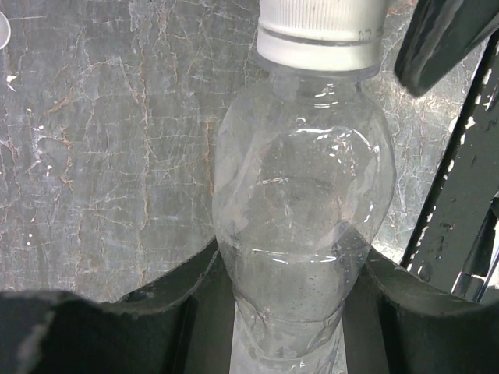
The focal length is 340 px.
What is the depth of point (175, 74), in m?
0.249
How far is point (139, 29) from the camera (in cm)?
24.6
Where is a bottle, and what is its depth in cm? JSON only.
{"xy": [305, 169], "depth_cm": 8.4}
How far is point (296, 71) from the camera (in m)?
0.075
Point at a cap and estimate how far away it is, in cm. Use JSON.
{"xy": [318, 34], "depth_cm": 7.0}
